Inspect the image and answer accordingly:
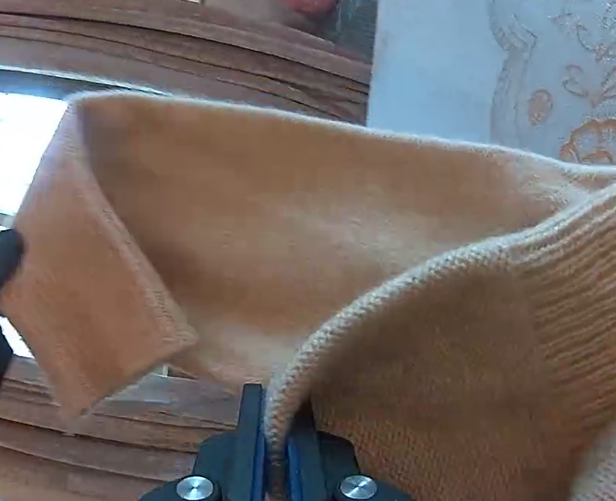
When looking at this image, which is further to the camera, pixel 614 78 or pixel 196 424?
pixel 196 424

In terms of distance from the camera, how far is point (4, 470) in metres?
1.190

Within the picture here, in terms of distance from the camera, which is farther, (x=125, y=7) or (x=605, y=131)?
(x=125, y=7)

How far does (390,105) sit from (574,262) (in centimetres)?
32.1

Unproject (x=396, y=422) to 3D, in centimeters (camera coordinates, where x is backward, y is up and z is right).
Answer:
(-10.9, -4.3, 2.3)

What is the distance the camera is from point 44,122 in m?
1.499

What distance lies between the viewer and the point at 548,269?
0.096m

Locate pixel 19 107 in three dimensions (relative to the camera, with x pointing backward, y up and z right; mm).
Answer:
(-1467, 570, -1101)

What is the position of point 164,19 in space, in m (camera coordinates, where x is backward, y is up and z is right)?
(-1.257, 0.723, -0.433)

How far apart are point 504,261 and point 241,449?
0.070m

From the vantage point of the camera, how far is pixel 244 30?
1.330 m

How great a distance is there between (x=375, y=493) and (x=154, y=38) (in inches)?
58.12

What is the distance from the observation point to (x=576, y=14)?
0.595 feet

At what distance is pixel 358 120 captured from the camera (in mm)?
1500

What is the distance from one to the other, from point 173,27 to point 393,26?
1097 millimetres

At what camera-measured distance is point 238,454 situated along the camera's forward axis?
8.2 centimetres

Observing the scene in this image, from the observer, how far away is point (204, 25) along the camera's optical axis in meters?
1.291

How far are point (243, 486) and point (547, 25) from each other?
25.2cm

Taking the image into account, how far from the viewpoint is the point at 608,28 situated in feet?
0.529

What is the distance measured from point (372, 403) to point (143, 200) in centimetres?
10.1

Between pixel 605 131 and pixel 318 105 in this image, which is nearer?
pixel 605 131
